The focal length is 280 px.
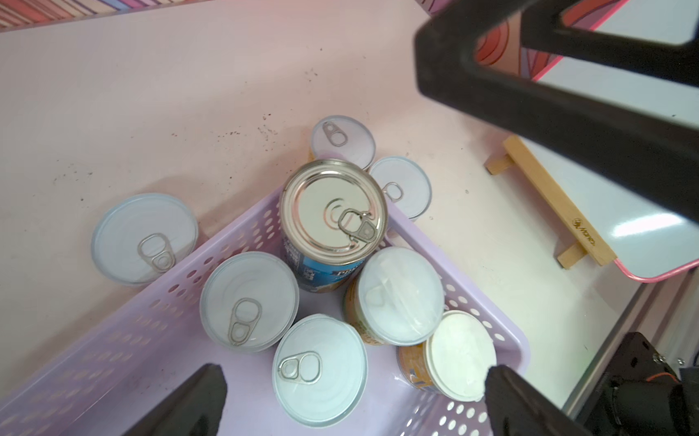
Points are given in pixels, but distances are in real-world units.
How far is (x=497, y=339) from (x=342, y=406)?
0.150 metres

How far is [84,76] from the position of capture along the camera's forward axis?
13.38 inches

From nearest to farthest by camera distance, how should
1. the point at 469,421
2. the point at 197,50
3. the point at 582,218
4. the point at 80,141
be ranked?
the point at 469,421 < the point at 80,141 < the point at 582,218 < the point at 197,50

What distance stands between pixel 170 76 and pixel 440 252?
0.393 m

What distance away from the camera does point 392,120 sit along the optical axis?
16.52 inches

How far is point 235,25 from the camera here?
0.430 m

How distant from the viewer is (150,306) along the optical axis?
19.9 cm

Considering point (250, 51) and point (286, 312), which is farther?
point (250, 51)

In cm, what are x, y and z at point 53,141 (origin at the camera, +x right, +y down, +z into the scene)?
(-31.6, -7.6, 30.1)

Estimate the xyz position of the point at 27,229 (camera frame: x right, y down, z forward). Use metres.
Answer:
(-0.301, 0.011, 0.263)

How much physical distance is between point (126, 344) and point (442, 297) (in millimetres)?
247

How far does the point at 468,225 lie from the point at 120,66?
488 millimetres

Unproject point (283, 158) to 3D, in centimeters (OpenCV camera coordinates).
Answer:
(-8.3, -7.0, 35.2)

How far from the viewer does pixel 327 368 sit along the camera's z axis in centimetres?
21.3

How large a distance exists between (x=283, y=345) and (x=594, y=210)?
1.293 ft

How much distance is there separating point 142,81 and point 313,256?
33.8 centimetres

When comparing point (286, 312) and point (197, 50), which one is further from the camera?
point (197, 50)

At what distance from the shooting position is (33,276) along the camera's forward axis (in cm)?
24.9

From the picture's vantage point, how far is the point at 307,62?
1.415 ft

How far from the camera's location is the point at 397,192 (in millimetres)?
293

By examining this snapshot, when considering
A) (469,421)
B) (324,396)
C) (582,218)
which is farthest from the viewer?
(582,218)

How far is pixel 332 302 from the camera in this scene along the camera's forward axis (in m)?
0.294

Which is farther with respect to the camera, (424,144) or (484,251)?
(424,144)
